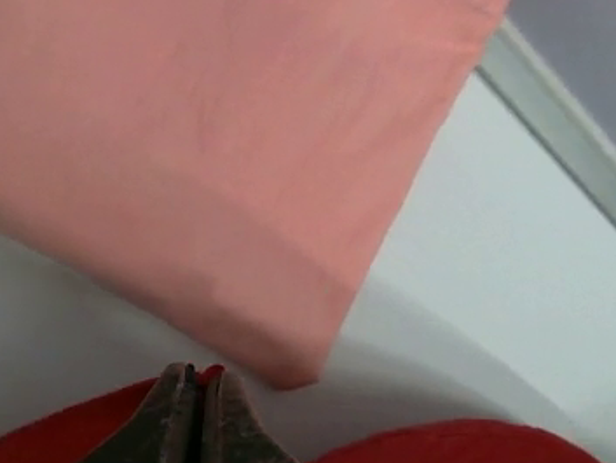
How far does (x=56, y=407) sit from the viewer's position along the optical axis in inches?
11.03

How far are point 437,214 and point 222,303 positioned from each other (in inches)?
5.57

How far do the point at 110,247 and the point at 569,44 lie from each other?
264 mm

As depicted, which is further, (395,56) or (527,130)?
(527,130)

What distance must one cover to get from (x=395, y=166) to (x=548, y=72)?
13.0cm

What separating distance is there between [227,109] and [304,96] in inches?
1.45

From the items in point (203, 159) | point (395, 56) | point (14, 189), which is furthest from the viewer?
point (395, 56)

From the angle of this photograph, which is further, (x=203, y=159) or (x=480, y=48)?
(x=480, y=48)

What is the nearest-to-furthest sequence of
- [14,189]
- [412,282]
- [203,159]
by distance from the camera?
[14,189] < [203,159] < [412,282]

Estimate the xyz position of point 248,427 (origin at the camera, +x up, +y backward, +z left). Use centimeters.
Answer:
(-3.1, -10.4, 0.9)

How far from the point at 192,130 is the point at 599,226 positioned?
274 millimetres

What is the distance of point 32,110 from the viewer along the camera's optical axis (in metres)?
0.245

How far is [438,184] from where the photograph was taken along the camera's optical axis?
1.225ft

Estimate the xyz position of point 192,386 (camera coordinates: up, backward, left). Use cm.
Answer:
(-2.9, -12.5, 2.2)

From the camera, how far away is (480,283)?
391 mm

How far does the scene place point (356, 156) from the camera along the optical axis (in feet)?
1.041

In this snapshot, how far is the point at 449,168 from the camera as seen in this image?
1.234 ft

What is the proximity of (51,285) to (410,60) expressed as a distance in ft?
0.628

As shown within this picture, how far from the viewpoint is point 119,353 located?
0.293 m

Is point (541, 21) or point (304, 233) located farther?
point (541, 21)

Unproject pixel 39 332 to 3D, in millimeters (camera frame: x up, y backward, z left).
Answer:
(-42, -275, 113)

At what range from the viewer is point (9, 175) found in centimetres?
24.0

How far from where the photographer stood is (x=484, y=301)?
15.47 inches
